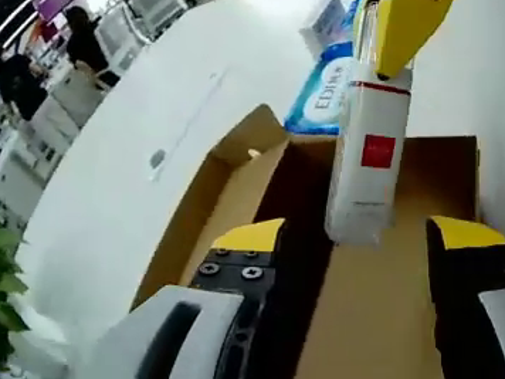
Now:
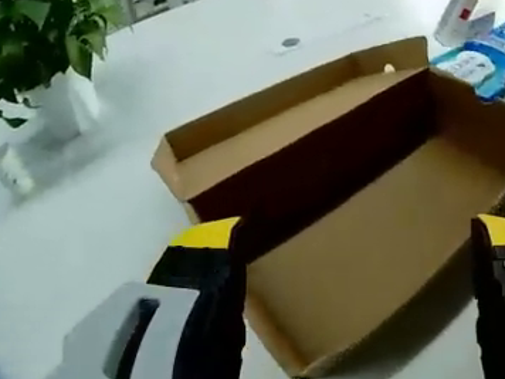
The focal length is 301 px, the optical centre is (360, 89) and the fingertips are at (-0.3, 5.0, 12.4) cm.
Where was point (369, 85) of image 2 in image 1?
[250, 182]
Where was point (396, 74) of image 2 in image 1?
[266, 157]
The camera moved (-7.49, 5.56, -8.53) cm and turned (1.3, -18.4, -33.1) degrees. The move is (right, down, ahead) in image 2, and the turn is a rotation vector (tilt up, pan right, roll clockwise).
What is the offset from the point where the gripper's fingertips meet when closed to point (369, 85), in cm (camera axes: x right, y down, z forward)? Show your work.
Same point in image 1: (250, 182)
Lens distortion: too large to triangulate
Depth by eye: about 35.9 cm
Right of the camera = (x - centre x) * depth / focal length = (369 - 360) * 35.9 / 301 = 1.1 cm
Down from the camera = (y - centre y) * depth / focal length = (85 - 89) * 35.9 / 301 = -0.5 cm
From the fingertips = (right, down, depth) - fingertips = (1.1, -0.5, 35.9) - (-0.3, 5.0, 12.4) = (1.4, -5.5, 23.5) cm
Is that point where the fingertips would close? no
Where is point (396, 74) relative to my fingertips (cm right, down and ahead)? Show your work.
Same point in image 1: (266, 157)
Lens distortion: too large to triangulate
Depth by eye: about 36.4 cm
Right of the camera = (x - centre x) * depth / focal length = (396 - 360) * 36.4 / 301 = 4.4 cm
Down from the camera = (y - centre y) * depth / focal length = (74 - 89) * 36.4 / 301 = -1.8 cm
From the fingertips = (right, down, depth) - fingertips = (4.4, -1.8, 36.4) - (-0.3, 5.0, 12.4) = (4.7, -6.8, 24.0) cm
Is that point where the fingertips would close? no
